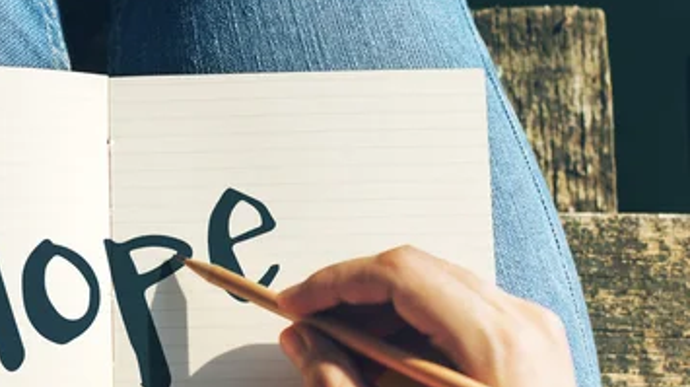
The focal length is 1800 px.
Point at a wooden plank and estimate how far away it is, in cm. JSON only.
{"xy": [560, 96], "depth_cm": 82.3}
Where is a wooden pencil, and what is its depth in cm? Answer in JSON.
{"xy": [418, 366], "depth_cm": 61.3}
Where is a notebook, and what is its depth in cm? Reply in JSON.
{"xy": [72, 327], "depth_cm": 66.4}
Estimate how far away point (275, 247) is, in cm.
67.5
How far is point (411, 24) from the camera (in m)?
0.71
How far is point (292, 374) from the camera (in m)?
0.67
